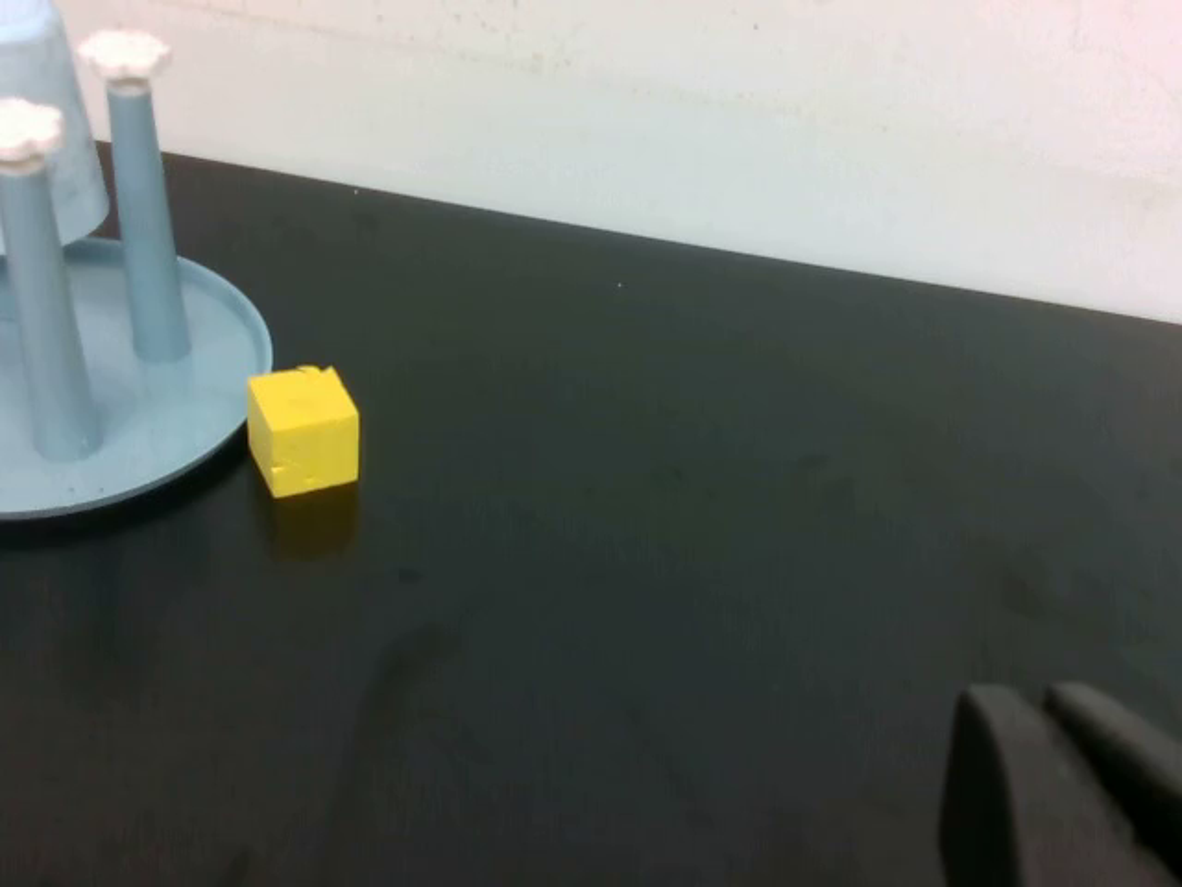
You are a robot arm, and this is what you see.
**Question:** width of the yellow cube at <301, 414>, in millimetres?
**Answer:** I'd estimate 38 millimetres.

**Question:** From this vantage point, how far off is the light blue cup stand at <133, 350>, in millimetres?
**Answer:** Close to 412 millimetres.

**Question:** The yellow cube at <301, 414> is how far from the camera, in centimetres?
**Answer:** 37 centimetres from the camera.

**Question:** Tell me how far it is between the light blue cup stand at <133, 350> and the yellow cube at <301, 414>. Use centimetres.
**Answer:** 9 centimetres or so.

